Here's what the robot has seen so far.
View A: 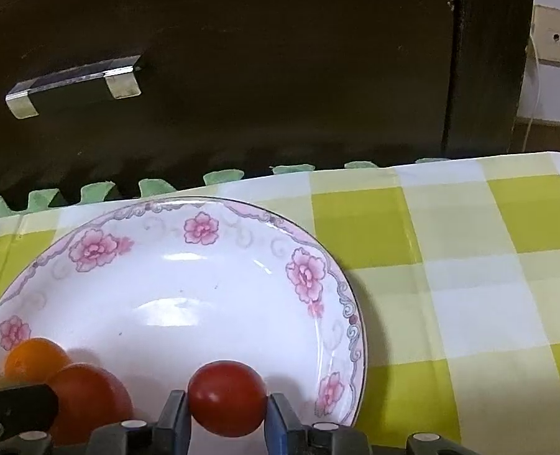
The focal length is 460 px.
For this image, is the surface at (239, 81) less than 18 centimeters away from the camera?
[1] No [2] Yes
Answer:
1
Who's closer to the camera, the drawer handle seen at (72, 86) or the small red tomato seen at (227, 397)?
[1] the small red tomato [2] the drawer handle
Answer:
1
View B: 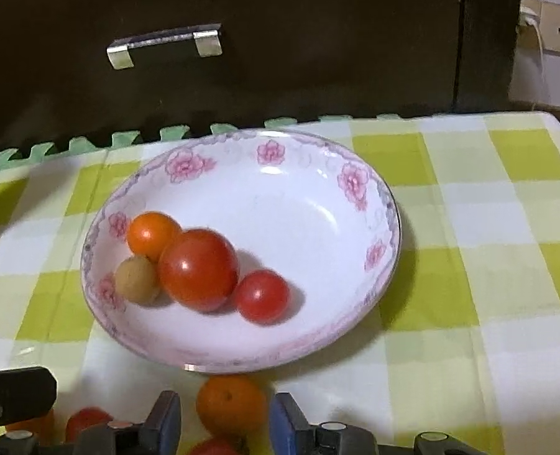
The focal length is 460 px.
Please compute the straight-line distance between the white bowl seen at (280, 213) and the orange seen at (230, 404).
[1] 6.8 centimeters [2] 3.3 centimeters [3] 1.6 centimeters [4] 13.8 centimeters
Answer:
4
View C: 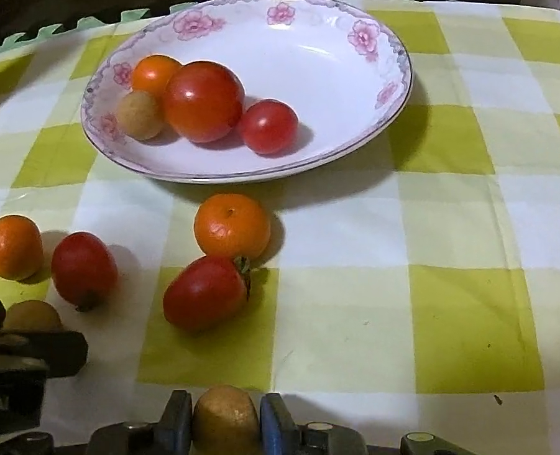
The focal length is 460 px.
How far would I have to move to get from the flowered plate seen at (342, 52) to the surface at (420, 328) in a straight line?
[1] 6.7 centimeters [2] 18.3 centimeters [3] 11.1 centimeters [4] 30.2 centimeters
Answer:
2
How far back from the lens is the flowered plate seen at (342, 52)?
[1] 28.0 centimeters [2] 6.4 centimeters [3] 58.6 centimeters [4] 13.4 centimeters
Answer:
1
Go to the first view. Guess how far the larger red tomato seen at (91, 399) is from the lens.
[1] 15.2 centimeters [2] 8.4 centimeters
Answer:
1
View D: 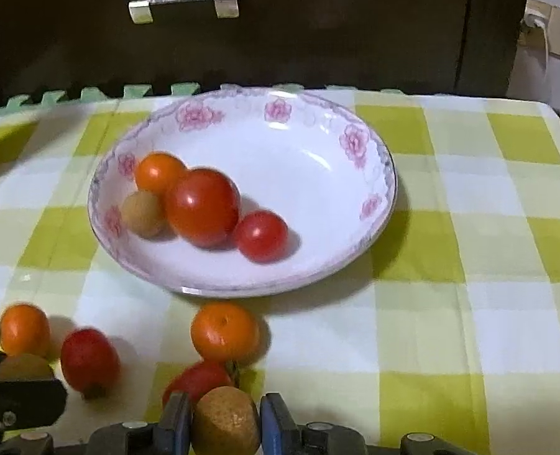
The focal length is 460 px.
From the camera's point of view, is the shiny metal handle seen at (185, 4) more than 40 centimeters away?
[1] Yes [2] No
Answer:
2
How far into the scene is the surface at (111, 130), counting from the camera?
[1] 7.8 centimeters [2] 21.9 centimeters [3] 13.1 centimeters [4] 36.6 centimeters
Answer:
4
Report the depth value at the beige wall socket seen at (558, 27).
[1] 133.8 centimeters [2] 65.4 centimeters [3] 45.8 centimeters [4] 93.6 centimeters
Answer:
2
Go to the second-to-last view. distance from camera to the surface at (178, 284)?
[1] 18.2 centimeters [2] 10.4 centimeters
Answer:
1
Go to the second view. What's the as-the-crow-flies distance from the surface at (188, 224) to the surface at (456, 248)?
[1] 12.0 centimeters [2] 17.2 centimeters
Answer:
2
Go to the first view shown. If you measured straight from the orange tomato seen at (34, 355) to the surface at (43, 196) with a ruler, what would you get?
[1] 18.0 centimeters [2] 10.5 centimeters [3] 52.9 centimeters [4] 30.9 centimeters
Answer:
1
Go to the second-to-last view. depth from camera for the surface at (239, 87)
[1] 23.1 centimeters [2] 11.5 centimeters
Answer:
1
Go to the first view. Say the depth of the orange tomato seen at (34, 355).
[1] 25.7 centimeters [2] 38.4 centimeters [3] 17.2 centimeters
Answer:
3
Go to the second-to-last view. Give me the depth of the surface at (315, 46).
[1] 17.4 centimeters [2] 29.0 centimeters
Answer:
2
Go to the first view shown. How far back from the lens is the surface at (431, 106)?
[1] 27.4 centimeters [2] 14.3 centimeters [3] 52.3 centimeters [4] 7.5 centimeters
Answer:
1
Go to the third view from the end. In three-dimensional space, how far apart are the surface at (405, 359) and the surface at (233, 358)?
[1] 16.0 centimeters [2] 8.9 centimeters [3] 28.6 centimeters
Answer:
2
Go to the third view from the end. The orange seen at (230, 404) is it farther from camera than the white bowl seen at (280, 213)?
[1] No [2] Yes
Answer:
1
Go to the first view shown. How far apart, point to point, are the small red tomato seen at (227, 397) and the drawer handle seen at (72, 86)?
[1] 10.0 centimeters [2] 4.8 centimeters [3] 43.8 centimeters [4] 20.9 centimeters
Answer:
4
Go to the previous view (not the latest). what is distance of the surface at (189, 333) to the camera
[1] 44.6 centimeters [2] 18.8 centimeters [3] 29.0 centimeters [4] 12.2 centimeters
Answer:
2
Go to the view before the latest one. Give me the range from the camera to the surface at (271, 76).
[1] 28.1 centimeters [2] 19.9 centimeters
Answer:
1
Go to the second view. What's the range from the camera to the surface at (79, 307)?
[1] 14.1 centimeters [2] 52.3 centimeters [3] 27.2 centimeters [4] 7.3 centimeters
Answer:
3
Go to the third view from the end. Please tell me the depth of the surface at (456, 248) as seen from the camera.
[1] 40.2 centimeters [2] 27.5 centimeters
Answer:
2
